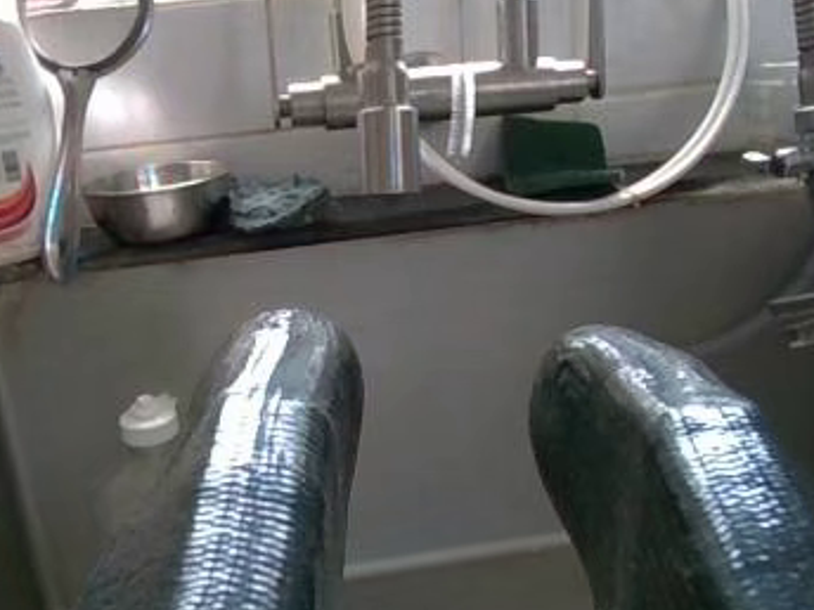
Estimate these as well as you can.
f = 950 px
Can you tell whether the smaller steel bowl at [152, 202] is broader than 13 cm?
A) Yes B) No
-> B
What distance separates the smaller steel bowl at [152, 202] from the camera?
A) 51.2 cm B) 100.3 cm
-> A
